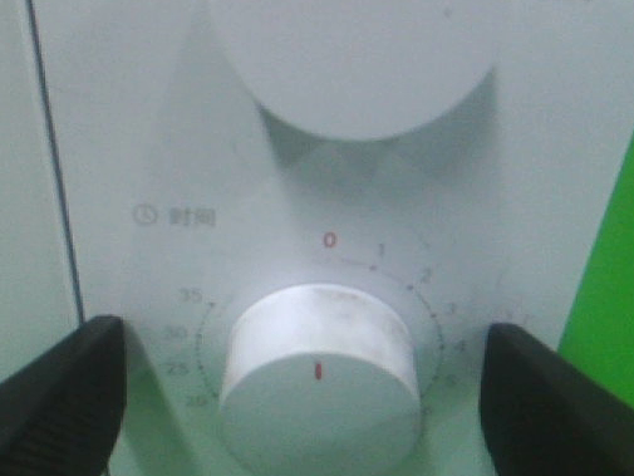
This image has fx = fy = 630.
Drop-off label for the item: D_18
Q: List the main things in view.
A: Two white knobs, a pale panel with printed markings, two dark gripper tips, a green area
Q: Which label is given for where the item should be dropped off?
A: D_18
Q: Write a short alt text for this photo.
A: A close-up of a pale appliance panel with a white timer dial, seen between two dark gripper fingers.
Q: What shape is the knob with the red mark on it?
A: It is round, like a short cylinder.
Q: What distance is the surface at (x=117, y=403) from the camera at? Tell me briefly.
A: Looks like 0.114 m.
